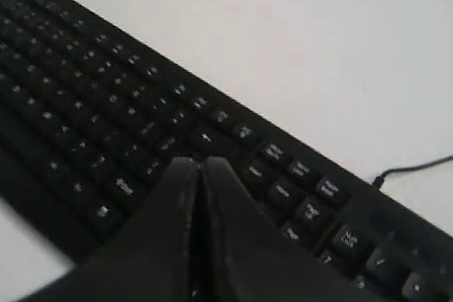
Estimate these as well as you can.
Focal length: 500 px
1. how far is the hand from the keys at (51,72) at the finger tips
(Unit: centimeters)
26.9 cm
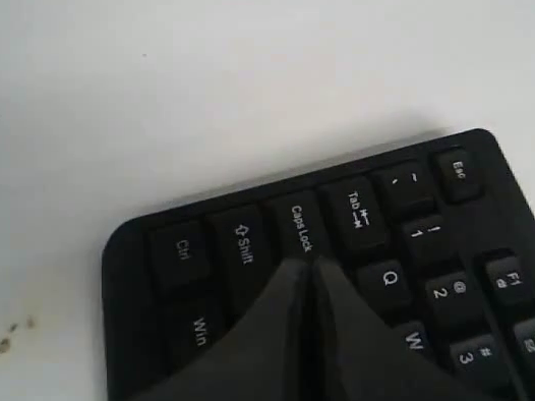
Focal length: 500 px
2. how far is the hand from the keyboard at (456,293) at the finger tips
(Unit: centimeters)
5.7 cm
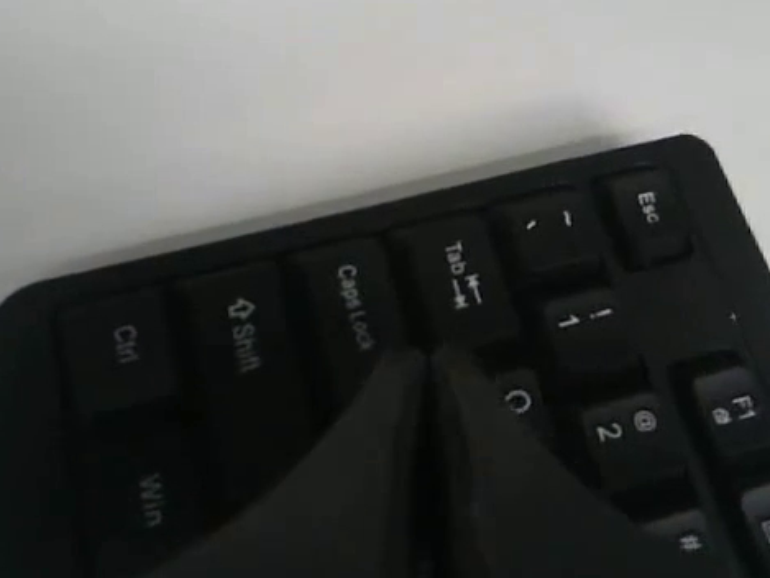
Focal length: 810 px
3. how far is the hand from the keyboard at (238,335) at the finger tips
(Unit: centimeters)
3.7 cm
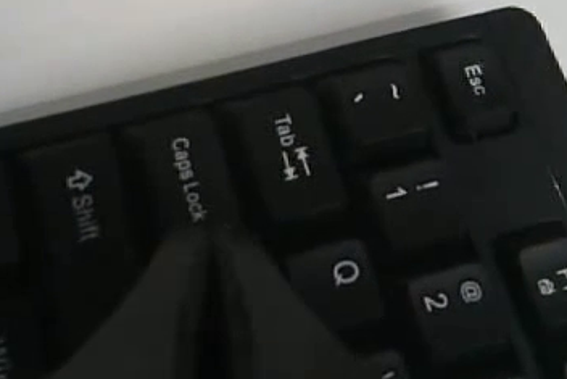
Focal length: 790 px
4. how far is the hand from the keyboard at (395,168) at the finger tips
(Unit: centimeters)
4.6 cm
